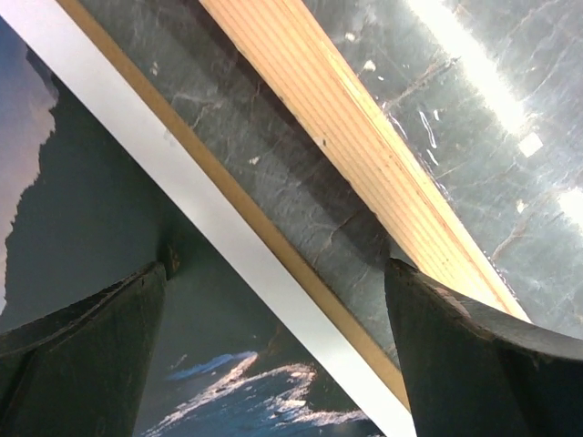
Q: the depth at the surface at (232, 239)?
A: 146 millimeters
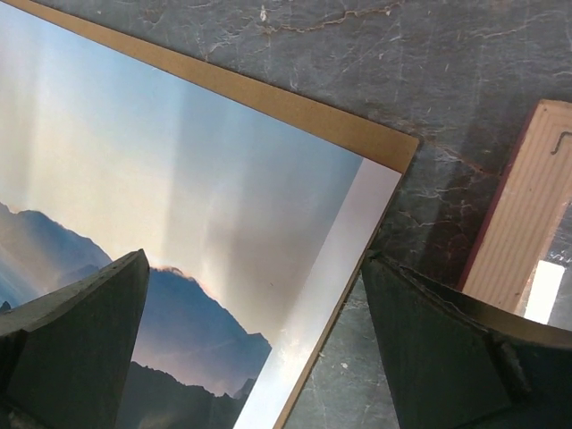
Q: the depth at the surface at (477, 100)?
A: 140 millimeters
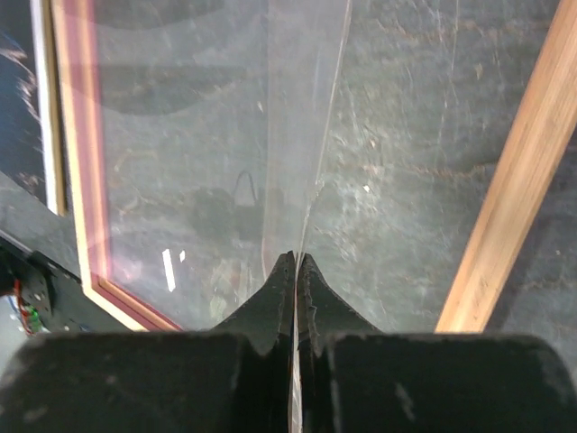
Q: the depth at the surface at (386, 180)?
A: 200 millimeters
